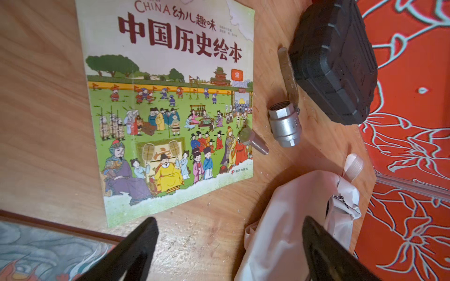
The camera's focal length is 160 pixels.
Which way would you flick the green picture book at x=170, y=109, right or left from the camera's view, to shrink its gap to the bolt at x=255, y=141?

Right

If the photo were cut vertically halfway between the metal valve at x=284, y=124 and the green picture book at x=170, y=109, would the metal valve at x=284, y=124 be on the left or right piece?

Right

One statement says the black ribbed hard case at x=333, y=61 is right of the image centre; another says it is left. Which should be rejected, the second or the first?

The second

